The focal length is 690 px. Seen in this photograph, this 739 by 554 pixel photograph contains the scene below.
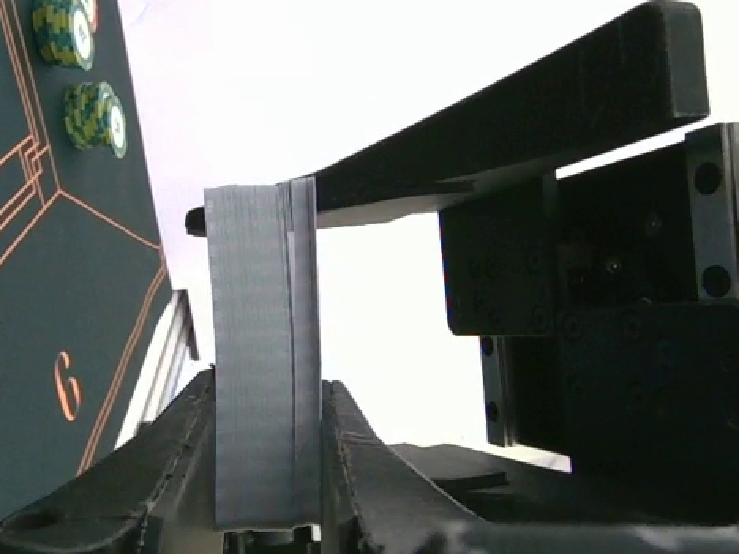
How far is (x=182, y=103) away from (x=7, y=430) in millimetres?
392

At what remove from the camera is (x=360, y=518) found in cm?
7.3

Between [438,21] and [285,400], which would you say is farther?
[438,21]

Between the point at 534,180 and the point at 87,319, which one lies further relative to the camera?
the point at 87,319

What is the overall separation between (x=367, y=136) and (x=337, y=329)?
217 mm

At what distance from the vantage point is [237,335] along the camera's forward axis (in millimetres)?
119

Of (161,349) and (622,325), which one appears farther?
(161,349)

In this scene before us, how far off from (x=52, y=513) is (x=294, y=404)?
0.053 metres

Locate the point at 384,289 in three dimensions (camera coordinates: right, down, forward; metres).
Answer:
(0.014, 0.014, 0.738)

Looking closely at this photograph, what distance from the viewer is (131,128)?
565 millimetres

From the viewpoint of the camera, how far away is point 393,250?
28.23 inches

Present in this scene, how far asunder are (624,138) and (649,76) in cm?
1.2

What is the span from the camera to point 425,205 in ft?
0.567

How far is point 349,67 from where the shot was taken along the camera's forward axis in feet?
2.057

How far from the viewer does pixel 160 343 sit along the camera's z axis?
0.625 meters

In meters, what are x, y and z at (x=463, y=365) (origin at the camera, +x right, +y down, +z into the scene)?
(0.105, 0.102, 0.793)

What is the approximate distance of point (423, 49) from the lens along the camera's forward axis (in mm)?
628

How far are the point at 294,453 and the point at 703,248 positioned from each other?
0.088 m

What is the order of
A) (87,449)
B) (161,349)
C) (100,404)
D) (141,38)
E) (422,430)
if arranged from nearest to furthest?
(87,449) < (100,404) < (141,38) < (161,349) < (422,430)

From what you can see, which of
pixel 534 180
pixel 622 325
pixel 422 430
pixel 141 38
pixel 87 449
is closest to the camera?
pixel 622 325

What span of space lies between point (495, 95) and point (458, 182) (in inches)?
0.77

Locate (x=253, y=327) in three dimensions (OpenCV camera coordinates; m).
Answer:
(-0.021, 0.009, 0.120)

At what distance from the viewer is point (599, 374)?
0.515 feet
